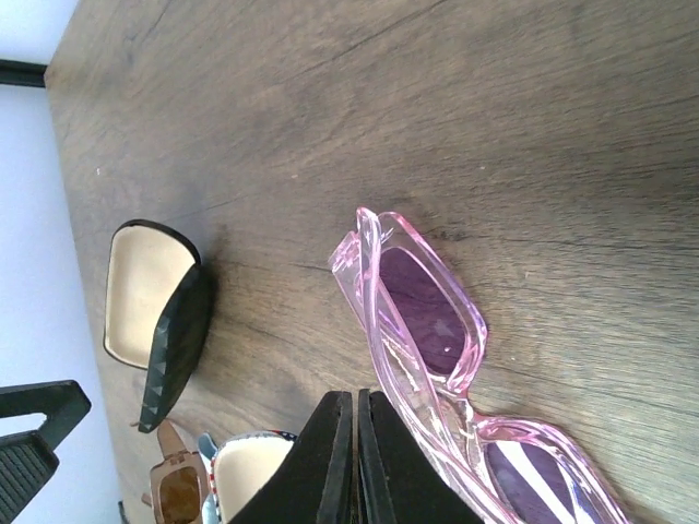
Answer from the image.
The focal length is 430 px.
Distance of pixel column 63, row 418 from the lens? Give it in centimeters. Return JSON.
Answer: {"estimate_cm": 16.8}
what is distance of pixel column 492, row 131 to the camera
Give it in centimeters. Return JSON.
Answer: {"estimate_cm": 12.8}
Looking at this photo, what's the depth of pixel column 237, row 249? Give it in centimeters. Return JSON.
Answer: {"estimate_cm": 26.0}
